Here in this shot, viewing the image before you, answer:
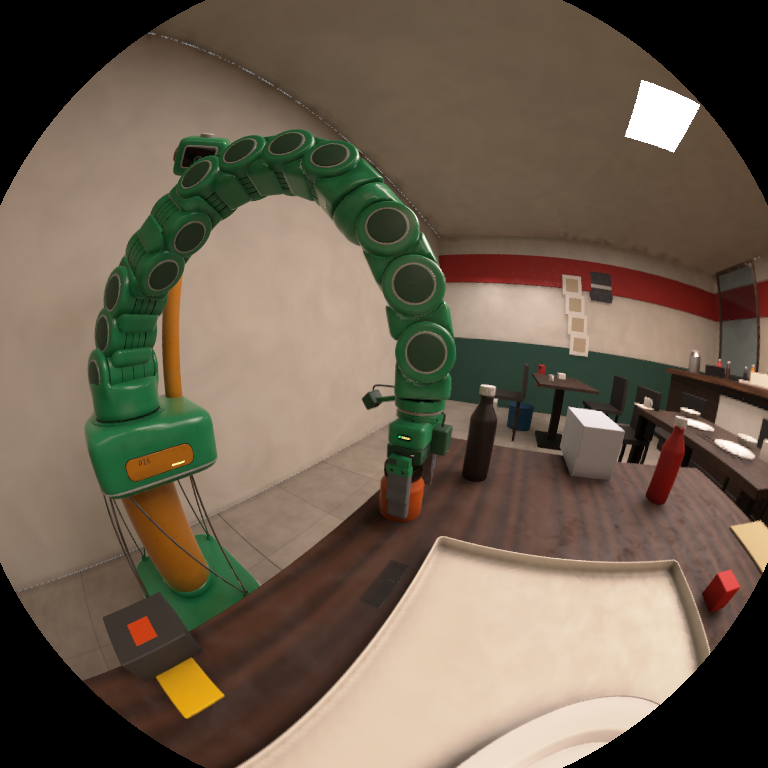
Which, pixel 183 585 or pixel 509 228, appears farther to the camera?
pixel 509 228

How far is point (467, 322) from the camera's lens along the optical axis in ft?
13.62

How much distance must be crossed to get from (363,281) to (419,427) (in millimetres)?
2219

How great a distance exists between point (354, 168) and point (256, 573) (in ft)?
4.58

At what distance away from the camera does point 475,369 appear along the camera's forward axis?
4.16 m

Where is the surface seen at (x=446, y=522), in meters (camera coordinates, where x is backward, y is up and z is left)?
(-0.342, -0.211, -0.095)

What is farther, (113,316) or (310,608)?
(113,316)

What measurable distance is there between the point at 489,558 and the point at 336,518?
4.201ft

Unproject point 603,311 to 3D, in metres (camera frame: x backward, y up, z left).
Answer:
(-2.951, 1.179, -3.571)

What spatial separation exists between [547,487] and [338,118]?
2.73 m

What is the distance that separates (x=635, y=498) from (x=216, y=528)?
1730 mm

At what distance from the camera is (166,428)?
360 millimetres

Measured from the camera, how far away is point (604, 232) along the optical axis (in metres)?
2.34

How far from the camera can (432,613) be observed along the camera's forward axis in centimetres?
18.3

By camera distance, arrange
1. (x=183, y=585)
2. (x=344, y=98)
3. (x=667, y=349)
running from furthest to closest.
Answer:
(x=667, y=349) > (x=344, y=98) > (x=183, y=585)

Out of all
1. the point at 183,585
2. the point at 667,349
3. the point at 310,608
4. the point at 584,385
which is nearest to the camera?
the point at 310,608

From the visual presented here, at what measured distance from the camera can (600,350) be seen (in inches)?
121.17

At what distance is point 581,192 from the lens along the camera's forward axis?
1.72 meters

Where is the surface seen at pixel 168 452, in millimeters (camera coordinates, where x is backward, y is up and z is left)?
(-359, -133, 419)

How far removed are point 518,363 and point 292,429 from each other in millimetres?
3586

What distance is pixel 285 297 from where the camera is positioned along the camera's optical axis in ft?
4.98

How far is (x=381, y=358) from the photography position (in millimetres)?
2749

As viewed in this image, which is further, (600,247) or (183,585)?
(600,247)
